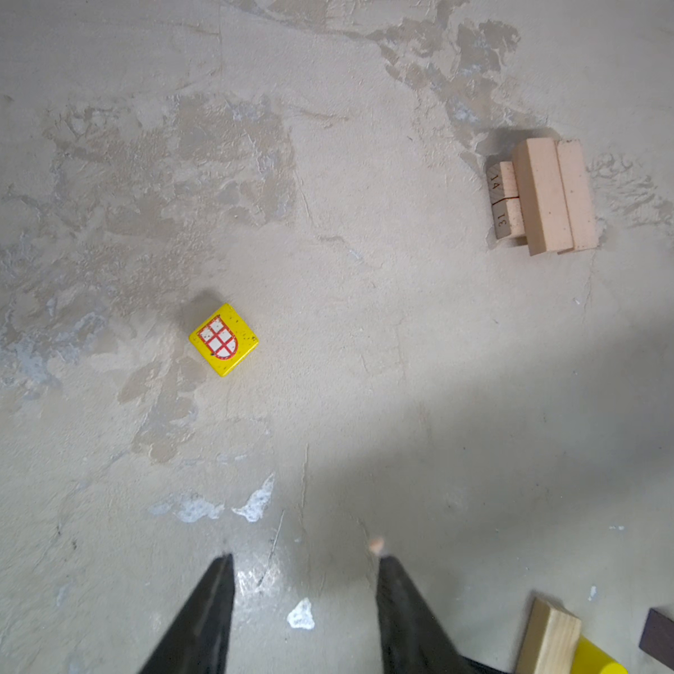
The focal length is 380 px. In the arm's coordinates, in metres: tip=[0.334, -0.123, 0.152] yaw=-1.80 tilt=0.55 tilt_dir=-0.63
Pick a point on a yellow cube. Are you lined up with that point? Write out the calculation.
Yellow cube: pixel (223, 338)
Where the gripper would land: (249, 422)
Gap right in the picture: about -0.016 m
Gap up in the picture: about 0.048 m
Picture right, in the arm's axes = (cos(yaw), sin(yaw)) = (cos(-1.80), sin(-1.80)) = (-0.227, -0.974)
Picture up, in the arm's axes = (-sin(yaw), cos(yaw)) = (0.974, -0.227)
Move = gap right * picture right + gap up * picture up = -0.016 * (-0.227, -0.974) + 0.048 * (0.974, -0.227) = (0.050, 0.005) m
Goal = tip + move = (0.334, -0.123) + (0.050, 0.005) = (0.384, -0.118) m
Distance to move = sqrt(0.050^2 + 0.005^2) = 0.050 m
Lined up (within 0.02 m)? 0.050 >= 0.02, so no
